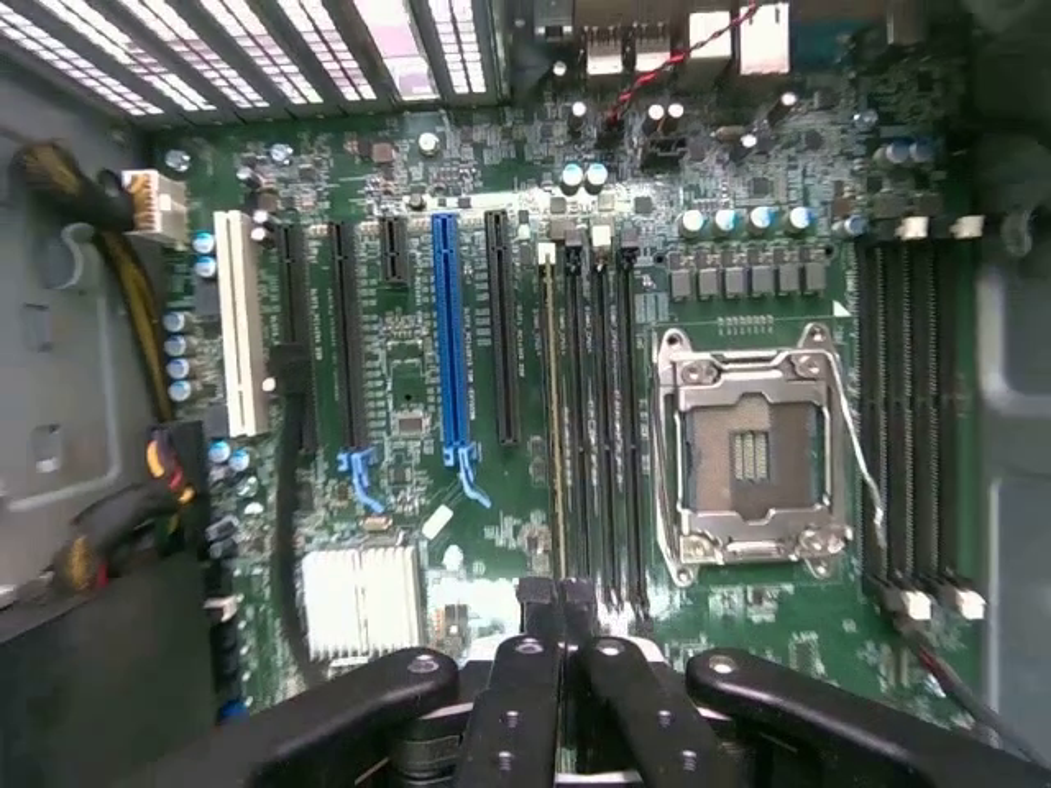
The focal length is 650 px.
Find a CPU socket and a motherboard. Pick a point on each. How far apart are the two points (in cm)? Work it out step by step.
CPU socket: at (749, 427), depth ≈ 25.5 cm
Motherboard: at (626, 353), depth ≈ 25.4 cm
Gap in the image plane ≈ 5.7 cm
Depth gap = 25.5 - 25.4 = 0.1 cm
Total distance = sqrt(gap in the image plane^2 + depth gap^2) = sqrt(5.7^2 + 0.1^2) = 5.7 cm
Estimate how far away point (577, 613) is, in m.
0.13
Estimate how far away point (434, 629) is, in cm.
26.5
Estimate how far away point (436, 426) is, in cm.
26.0
